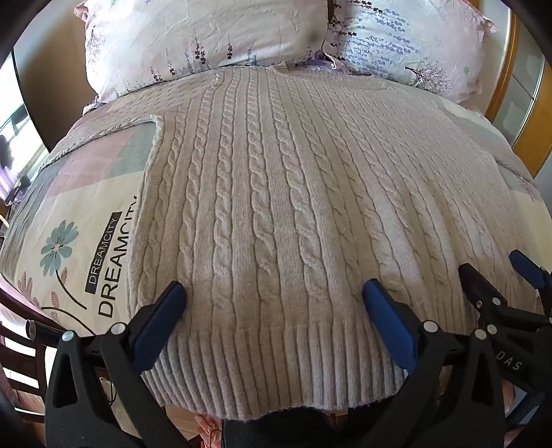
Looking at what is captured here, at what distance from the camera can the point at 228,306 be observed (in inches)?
3.88

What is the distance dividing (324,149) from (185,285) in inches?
5.80

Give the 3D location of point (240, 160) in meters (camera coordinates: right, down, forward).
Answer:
(-0.025, -0.051, 0.156)

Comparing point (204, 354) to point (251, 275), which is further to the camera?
point (251, 275)

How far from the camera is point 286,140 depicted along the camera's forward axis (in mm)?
171

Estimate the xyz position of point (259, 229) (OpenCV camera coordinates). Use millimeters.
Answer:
(-8, 2, 122)

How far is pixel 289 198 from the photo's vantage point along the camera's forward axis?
135mm

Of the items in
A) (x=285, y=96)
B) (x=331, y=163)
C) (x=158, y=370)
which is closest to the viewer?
(x=158, y=370)

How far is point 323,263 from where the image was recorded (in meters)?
0.110

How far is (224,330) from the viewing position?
9.2 centimetres

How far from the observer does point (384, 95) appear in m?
0.263

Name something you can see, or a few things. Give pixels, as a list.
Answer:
- bedspread (79,221)

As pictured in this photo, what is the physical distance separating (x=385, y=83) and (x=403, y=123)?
0.177 m

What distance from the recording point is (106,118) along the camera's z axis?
22.9 cm

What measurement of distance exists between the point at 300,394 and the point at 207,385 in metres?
0.044

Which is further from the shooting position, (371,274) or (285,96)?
(285,96)

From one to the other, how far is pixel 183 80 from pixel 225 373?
39.3 centimetres

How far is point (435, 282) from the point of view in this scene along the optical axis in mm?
103
